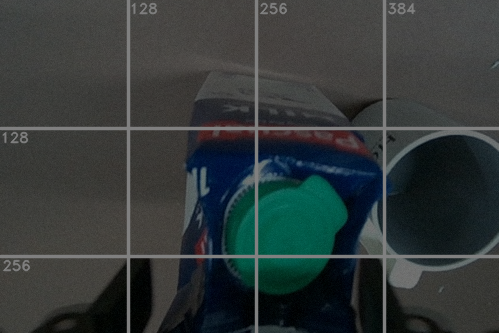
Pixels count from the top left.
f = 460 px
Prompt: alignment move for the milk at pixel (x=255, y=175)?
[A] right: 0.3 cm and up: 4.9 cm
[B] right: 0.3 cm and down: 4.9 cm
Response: A

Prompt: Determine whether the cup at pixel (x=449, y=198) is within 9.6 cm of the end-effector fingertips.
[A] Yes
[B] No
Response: B

